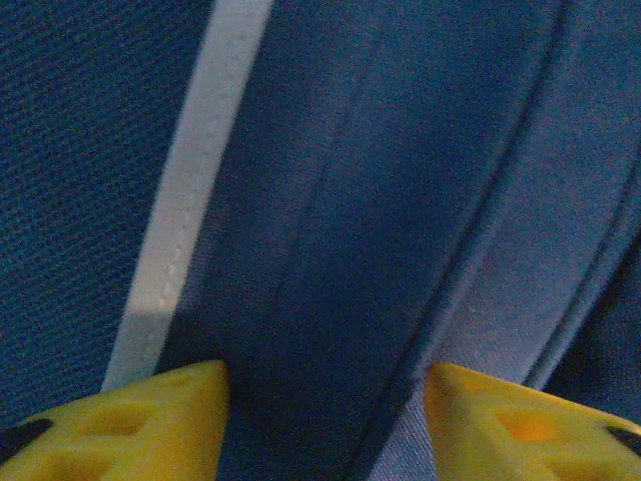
- the surface at (110, 440) depth (from camera): 2.3 inches
- the surface at (316, 326) observed depth: 3.5 inches
- the backpack at (90, 150) camera distance: 3.4 inches
- the surface at (394, 51) depth value: 3.1 inches
- depth of the surface at (209, 36): 3.1 inches
- distance the surface at (316, 326) to the backpack at (90, 150): 2.5 inches
- depth at the surface at (595, 119): 3.3 inches
- measured depth of the surface at (600, 183): 3.5 inches
